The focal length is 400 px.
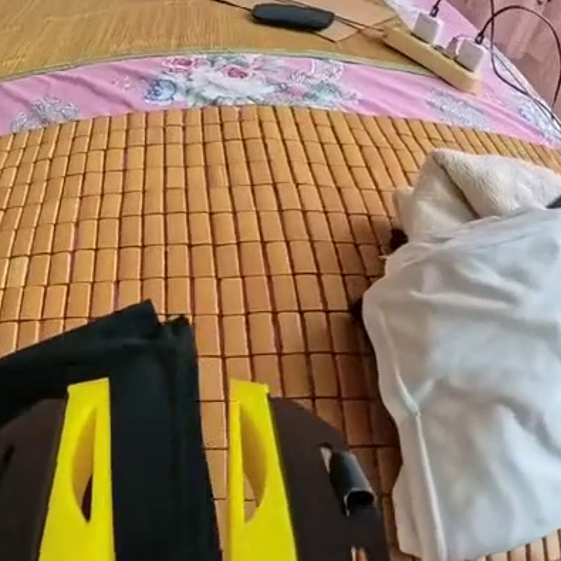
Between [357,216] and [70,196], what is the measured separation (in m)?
0.328

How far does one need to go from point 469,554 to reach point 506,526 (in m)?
0.033

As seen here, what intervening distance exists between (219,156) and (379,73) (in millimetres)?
387

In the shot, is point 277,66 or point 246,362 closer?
point 246,362

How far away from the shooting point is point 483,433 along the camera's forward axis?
0.251m

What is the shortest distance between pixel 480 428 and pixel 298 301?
19.4 cm

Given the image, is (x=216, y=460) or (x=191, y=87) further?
(x=191, y=87)

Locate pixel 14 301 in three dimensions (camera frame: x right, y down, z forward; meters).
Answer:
(-0.264, 0.010, 0.342)

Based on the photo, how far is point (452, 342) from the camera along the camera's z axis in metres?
0.269

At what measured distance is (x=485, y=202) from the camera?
34.1 cm

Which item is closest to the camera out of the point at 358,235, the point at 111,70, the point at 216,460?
the point at 216,460

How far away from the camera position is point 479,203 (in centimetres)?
34.4

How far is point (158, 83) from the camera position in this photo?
57.6cm

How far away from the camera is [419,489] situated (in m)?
0.268

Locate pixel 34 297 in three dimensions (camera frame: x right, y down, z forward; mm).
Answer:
(-241, 7, 348)

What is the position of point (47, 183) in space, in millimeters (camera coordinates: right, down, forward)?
(-276, -134, 438)

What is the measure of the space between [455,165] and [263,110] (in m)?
0.288

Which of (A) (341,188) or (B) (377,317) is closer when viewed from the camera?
(B) (377,317)

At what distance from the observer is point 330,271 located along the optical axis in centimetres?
40.6

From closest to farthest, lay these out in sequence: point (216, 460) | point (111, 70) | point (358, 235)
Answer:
point (216, 460) → point (358, 235) → point (111, 70)

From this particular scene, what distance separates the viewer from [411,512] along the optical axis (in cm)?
27.4

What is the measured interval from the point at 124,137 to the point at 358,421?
0.442m

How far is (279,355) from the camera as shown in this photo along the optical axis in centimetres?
34.8
